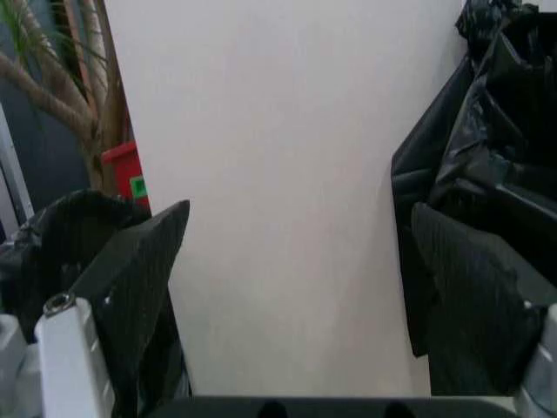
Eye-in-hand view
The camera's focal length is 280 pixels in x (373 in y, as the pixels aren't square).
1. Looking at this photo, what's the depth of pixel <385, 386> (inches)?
21.0in
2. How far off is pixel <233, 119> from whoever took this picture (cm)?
47.5cm
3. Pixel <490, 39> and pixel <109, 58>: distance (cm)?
101.3cm
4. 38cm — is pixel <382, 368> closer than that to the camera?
nope
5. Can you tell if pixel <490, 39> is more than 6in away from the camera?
yep
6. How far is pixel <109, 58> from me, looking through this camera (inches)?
35.8in
